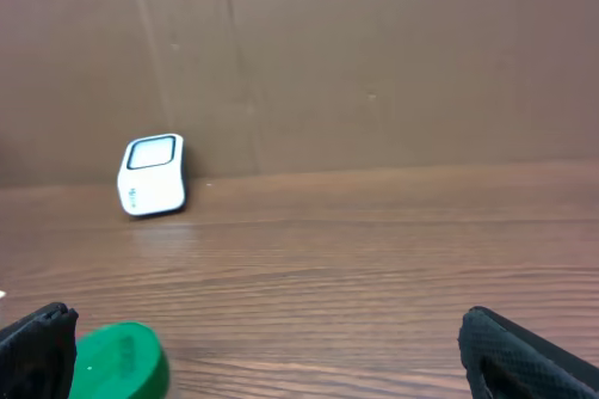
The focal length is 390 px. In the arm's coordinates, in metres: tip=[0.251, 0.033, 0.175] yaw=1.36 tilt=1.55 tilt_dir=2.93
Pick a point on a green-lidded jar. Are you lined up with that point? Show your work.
Green-lidded jar: pixel (118, 361)
Spot straight below the gripper: below the picture
Error right in the picture ≈ -0.106 m
Error up in the picture ≈ 0.086 m
Picture right, in the arm's axes = (cos(yaw), sin(yaw)) = (cos(1.36), sin(1.36)) = (0.209, 0.978)
Picture up, in the arm's axes = (-sin(yaw), cos(yaw)) = (-0.978, 0.209)
Move = error right × picture right + error up × picture up = -0.106 × (0.209, 0.978) + 0.086 × (-0.978, 0.209) = (-0.106, -0.086) m
Target = tip + move = (0.251, 0.033) + (-0.106, -0.086) = (0.145, -0.053) m
Length of the move = √((-0.106)² + (-0.086)²) = 0.136 m
Lined up (within 0.02 m)? 0.136 ≥ 0.02, so no
